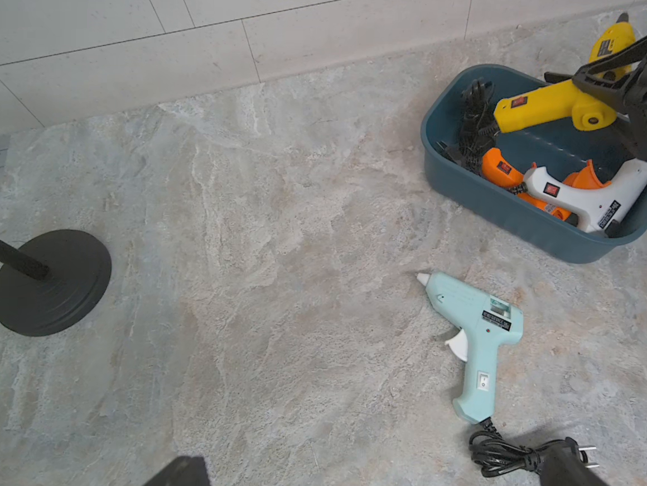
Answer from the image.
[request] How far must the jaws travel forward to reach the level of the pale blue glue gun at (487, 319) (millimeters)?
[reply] 225 mm
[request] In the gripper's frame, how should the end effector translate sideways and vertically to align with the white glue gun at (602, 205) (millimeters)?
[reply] right by 229 mm, down by 42 mm
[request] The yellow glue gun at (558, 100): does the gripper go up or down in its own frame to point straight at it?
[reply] up
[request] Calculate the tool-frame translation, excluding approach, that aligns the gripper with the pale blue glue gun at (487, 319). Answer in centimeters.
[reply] right by 10.3 cm, down by 12.1 cm
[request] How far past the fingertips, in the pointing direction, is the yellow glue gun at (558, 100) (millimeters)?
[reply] 322 mm
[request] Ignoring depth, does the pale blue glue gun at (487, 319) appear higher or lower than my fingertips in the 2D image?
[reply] higher
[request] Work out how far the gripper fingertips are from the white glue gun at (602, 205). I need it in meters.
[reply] 0.377 m
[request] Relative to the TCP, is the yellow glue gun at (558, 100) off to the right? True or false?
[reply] true
